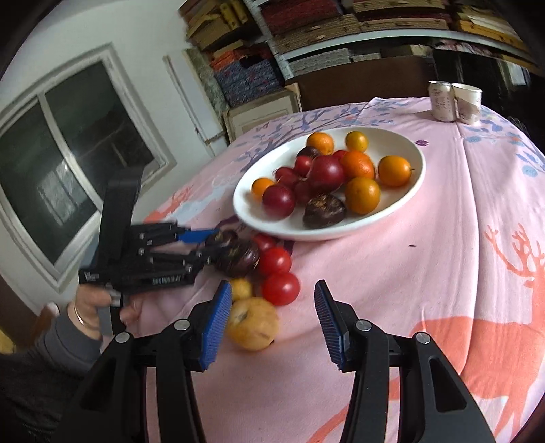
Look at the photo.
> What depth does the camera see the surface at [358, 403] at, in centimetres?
~4.0 cm
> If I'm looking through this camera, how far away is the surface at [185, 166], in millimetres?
~1364 mm
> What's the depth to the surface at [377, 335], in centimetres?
~6.8 cm
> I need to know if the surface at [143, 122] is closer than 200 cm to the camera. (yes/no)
yes
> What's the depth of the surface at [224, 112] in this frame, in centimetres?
~146.5 cm
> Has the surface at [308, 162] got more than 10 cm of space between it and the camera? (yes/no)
yes
